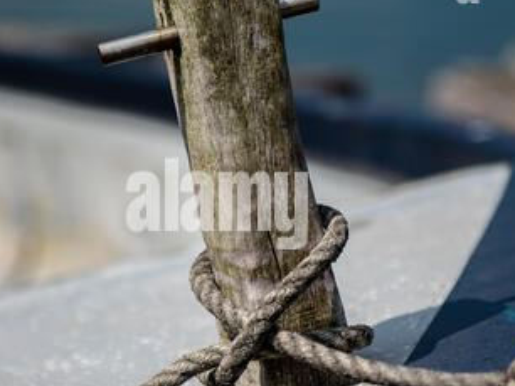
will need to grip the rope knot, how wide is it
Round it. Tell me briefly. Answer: About 10 cm across.
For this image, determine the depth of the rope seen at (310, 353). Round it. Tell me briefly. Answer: Looks like 76 cm.
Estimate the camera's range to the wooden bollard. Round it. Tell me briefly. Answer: 77 cm or so.
